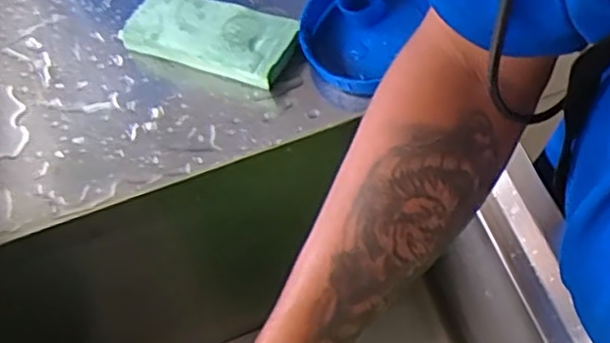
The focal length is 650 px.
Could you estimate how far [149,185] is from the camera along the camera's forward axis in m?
0.546

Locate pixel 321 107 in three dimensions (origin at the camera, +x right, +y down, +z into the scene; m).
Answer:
(0.016, -0.054, 0.558)

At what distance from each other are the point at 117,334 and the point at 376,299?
1.633ft

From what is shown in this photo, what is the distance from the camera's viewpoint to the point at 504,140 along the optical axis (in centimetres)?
34.8

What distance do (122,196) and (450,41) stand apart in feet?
1.046

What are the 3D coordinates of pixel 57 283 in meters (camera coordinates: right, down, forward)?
(-0.221, 0.103, 0.623)

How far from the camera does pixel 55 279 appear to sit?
2.025 feet

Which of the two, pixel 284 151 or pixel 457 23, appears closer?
pixel 457 23

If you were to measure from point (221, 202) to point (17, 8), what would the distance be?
0.898 feet

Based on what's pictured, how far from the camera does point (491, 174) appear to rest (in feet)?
1.159

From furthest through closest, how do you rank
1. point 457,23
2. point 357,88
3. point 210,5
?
point 210,5 → point 357,88 → point 457,23

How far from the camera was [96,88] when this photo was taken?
604 mm

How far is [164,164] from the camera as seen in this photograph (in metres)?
0.551

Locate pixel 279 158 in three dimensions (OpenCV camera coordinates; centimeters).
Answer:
(-2.0, -1.0, 56.3)

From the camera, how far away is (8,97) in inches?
24.04

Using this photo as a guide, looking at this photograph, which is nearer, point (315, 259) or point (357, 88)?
point (315, 259)

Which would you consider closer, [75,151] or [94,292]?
[75,151]

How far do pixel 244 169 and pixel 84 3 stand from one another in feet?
0.789

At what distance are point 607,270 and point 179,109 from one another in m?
0.393

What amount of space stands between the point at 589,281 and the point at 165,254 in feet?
1.416

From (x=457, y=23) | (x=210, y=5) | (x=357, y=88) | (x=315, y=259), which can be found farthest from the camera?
(x=210, y=5)

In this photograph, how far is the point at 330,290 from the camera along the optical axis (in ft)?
1.108

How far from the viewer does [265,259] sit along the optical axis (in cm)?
74.9
